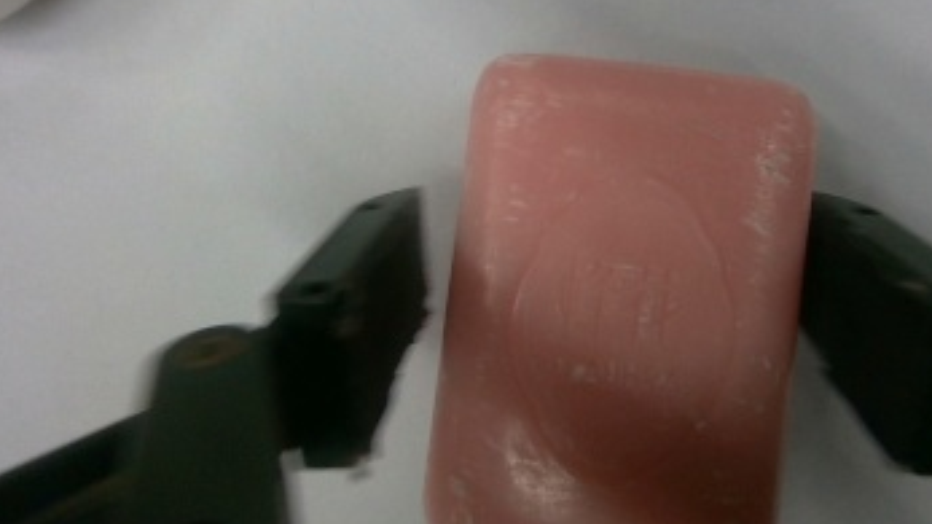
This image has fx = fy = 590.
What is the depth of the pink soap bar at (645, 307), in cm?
7.4
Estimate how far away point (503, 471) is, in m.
0.072
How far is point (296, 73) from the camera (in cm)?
11.8
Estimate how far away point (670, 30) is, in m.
0.115
